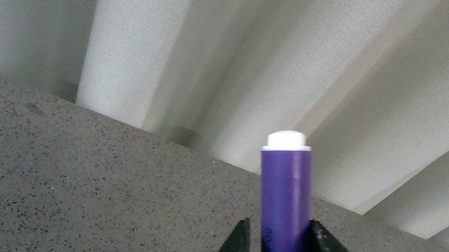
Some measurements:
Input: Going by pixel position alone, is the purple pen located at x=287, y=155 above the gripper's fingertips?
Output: Yes.
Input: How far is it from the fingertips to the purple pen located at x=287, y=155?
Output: Approximately 0.028 m.
